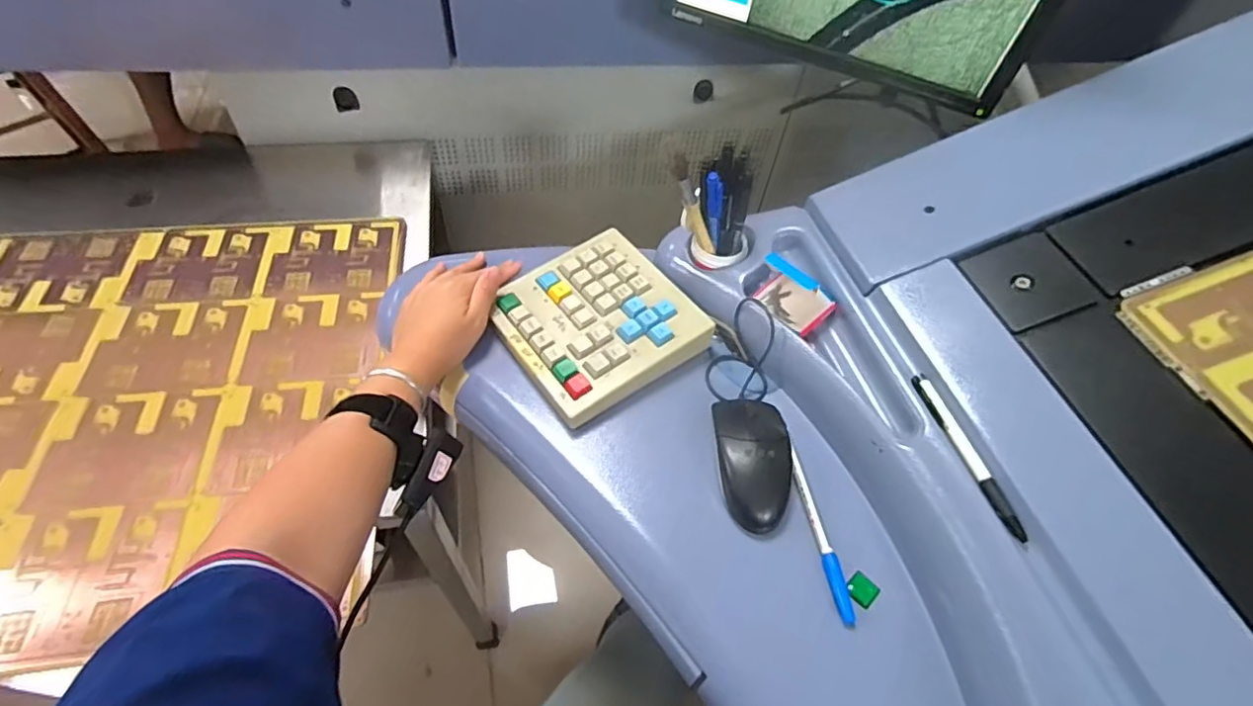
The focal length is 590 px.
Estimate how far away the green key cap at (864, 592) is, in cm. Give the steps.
Edges: (849, 579), (874, 601)
Actual size parallel to the image plane ≈ 2.5 cm
Size in pixels = √((874 − 849)² + (601 − 579)²) = 33 px
Distance from the camera = focal length × actual size / size in pixels = 590 × 2.5 / 33 = 44.7 cm
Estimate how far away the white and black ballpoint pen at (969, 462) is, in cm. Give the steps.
Edges: (916, 375), (1025, 542)
Actual size parallel to the image plane ≈ 14.5 cm
Size in pixels = √((1025 − 916)² + (542 − 375)²) = 199 px
Distance from the camera = focal length × actual size / size in pixels = 590 × 14.5 / 199 = 43.0 cm
